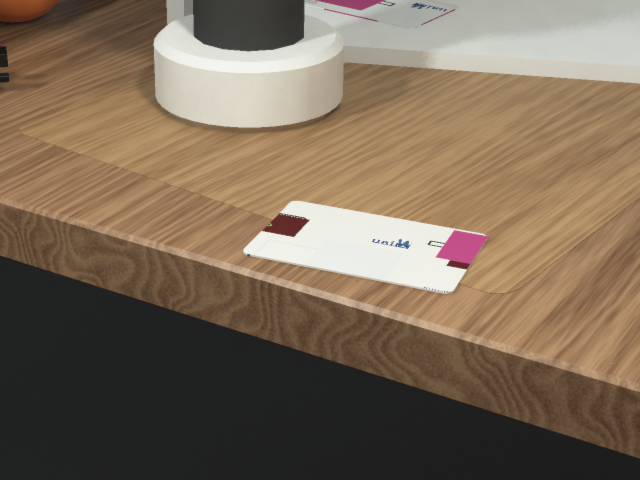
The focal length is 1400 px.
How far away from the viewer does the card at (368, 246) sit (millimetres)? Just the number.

555

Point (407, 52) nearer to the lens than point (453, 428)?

yes

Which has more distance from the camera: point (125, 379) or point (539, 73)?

point (125, 379)

